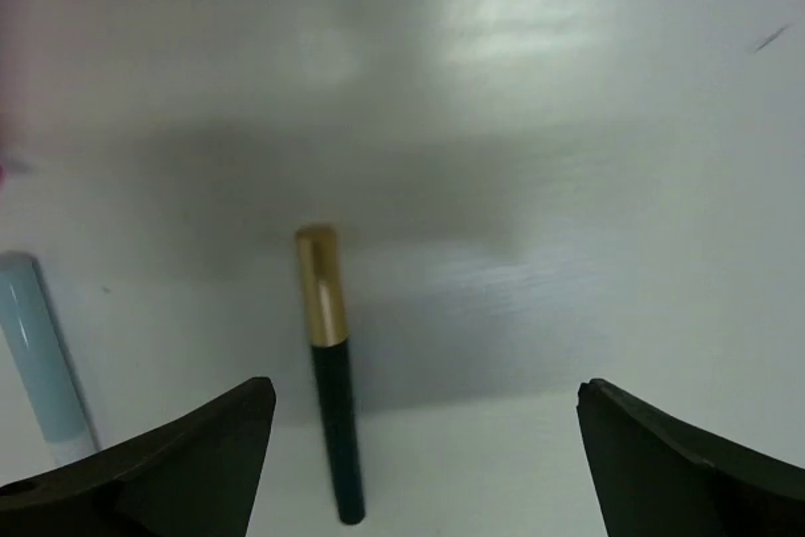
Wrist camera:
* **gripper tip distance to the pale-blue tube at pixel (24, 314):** 14.3 centimeters
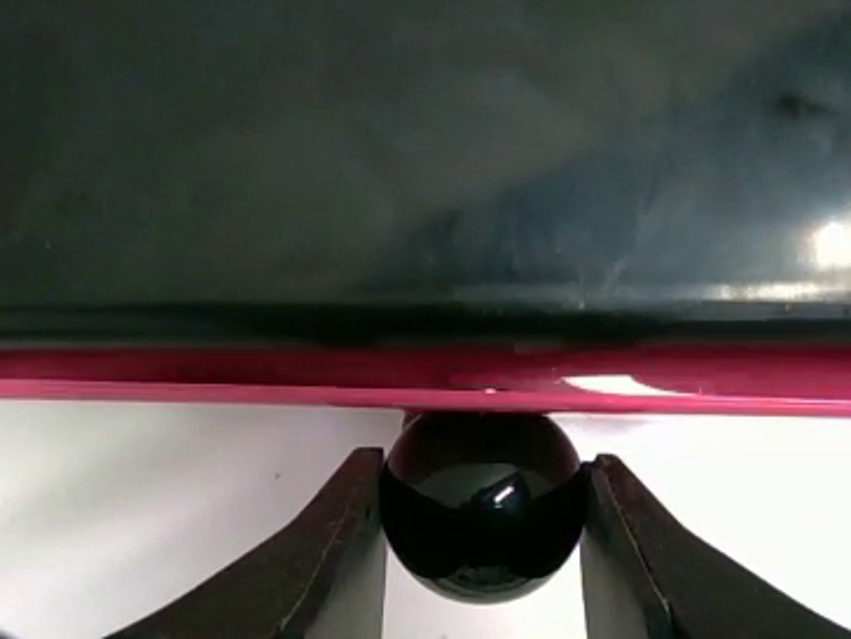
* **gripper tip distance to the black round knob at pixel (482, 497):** 2.7 centimeters
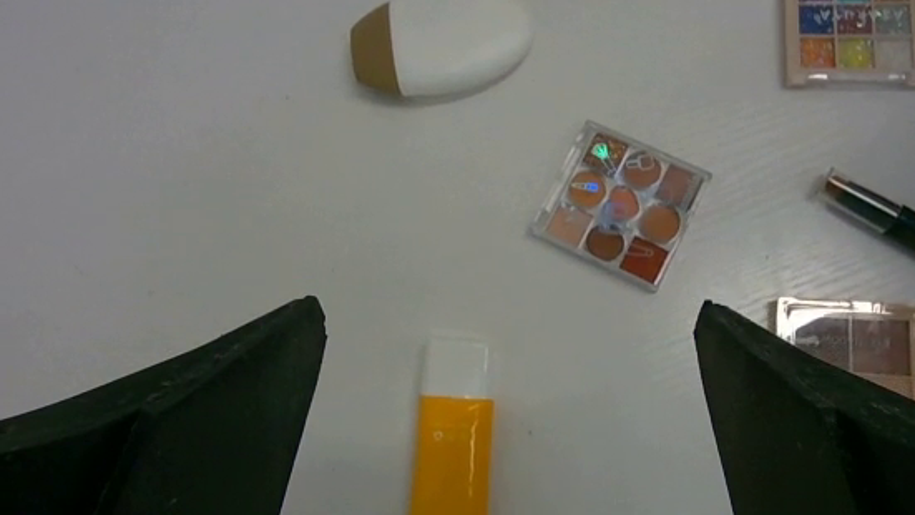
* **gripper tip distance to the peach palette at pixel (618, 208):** 19.2 centimeters
